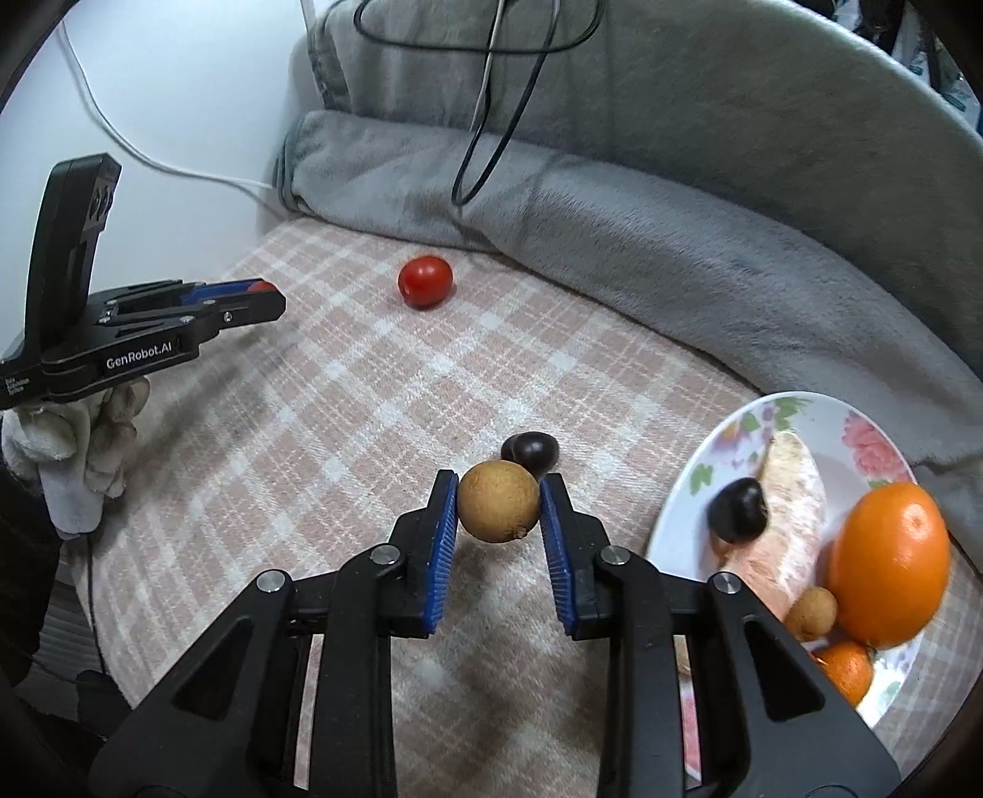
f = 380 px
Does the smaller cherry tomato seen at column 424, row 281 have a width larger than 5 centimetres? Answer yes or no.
no
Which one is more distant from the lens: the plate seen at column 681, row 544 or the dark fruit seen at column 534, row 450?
dark fruit
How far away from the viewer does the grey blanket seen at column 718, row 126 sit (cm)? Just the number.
13.5
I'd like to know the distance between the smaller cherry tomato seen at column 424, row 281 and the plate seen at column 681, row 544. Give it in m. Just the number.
0.186
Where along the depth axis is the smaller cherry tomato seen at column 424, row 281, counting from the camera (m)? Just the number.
0.212
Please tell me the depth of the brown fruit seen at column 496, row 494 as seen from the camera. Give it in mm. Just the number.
106
